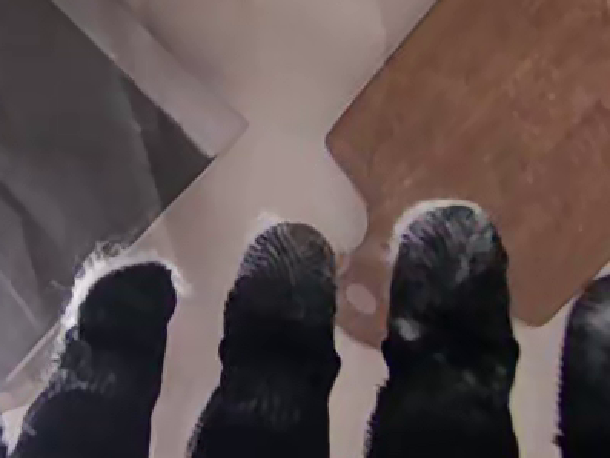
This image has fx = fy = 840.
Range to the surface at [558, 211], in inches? Looks like 19.0in.
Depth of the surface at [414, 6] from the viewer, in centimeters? I'd estimate 50.6cm.
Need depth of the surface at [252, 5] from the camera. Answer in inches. Approximately 21.2in.
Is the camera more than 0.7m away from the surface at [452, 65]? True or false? false
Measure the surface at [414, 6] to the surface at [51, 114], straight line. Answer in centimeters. 26.8cm
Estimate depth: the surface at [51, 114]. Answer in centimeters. The depth is 59.1cm.
